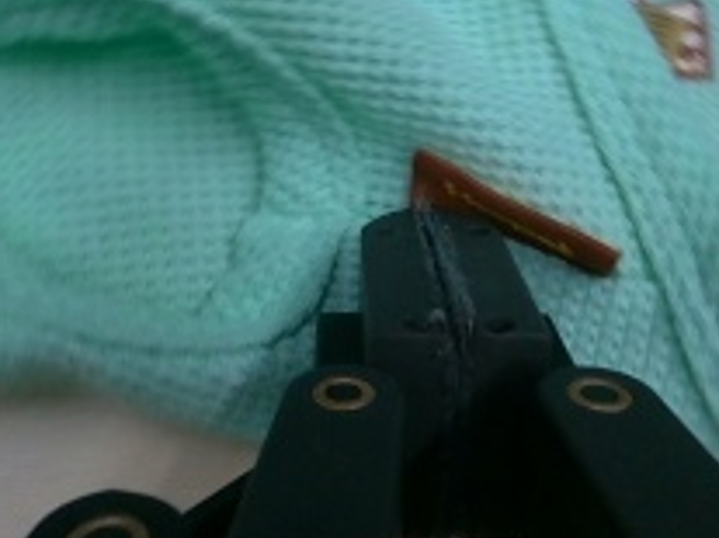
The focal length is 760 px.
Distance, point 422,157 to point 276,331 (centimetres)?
around 3.1 centimetres

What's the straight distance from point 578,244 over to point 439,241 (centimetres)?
around 2.0 centimetres

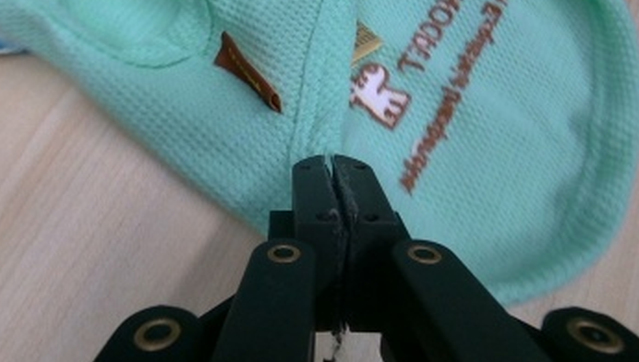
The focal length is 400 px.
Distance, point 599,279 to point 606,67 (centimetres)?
around 8.0 centimetres

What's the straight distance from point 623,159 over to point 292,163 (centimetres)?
around 12.3 centimetres

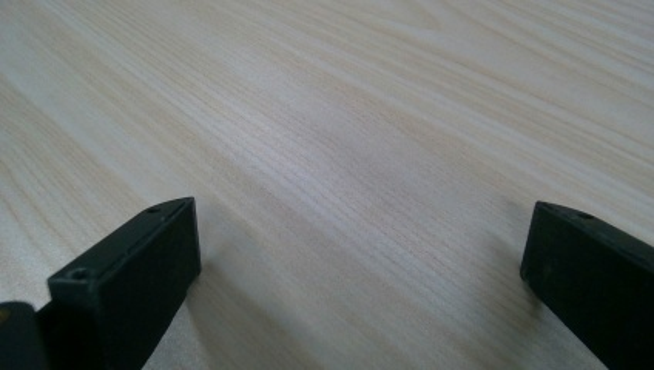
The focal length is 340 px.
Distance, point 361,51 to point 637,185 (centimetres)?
around 10.7 centimetres

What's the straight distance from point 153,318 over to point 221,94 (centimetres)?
around 8.8 centimetres

